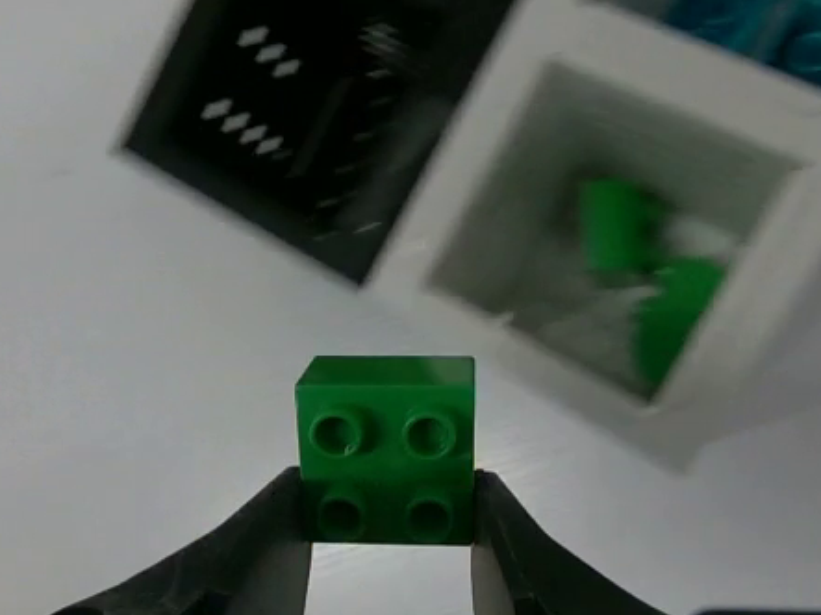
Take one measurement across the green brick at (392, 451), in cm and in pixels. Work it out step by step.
True span ~ 3.2 cm
Opposite edges: (301, 451), (473, 451)
Span in pixels = 473 - 301 = 172 px
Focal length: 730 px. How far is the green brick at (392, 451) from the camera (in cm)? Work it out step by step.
Distance from the camera = focal length * true span / span in pixels = 730 * 3.2 / 172 = 13.6 cm
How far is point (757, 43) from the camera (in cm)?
26.6
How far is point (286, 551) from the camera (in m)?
0.12
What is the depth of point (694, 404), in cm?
18.9
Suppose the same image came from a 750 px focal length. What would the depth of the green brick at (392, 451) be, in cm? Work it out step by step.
Distance from the camera = focal length * true span / span in pixels = 750 * 3.2 / 172 = 14.0 cm
